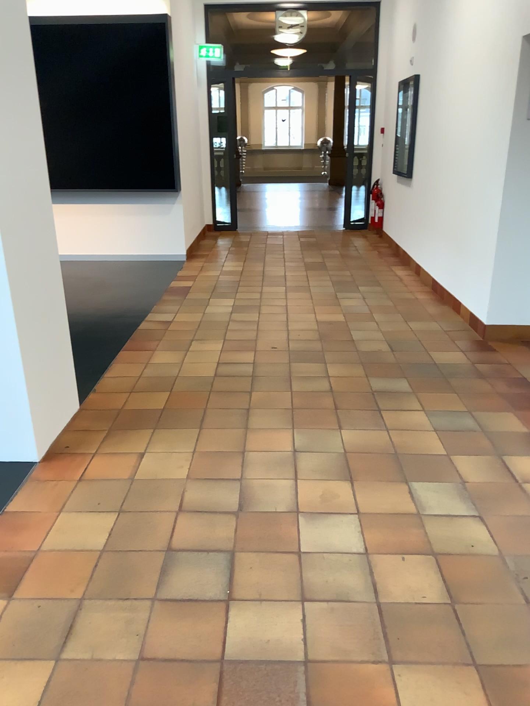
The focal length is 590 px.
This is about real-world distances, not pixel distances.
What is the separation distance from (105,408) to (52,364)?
519 mm

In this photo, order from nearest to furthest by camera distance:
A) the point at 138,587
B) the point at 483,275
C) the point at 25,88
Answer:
1. the point at 138,587
2. the point at 25,88
3. the point at 483,275

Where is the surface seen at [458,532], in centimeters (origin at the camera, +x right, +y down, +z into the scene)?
(77, 74, 233)

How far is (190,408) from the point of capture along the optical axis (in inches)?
134

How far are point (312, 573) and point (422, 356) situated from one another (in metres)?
2.40

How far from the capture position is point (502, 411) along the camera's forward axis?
3.37 m

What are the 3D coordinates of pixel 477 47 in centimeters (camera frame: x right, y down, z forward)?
(170, -237, 466)

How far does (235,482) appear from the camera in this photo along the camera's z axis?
2682mm

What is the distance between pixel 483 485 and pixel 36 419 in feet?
6.92

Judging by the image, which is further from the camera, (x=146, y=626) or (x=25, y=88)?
(x=25, y=88)

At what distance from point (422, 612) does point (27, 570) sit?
140 centimetres

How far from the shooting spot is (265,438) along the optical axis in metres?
3.06

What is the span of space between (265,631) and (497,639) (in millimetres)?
726

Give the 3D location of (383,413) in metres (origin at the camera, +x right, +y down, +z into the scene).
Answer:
(0.68, 0.39, 3.33)

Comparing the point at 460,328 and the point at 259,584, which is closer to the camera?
the point at 259,584

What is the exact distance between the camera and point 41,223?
9.02 feet

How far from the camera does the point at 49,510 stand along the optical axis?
8.16 feet

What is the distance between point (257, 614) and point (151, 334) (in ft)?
10.0

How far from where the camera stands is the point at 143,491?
2.62m

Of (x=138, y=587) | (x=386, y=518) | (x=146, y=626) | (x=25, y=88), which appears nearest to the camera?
(x=146, y=626)

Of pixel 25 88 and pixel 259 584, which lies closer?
pixel 259 584

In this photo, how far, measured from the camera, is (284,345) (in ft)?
14.4

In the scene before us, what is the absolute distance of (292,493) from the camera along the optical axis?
8.52 feet
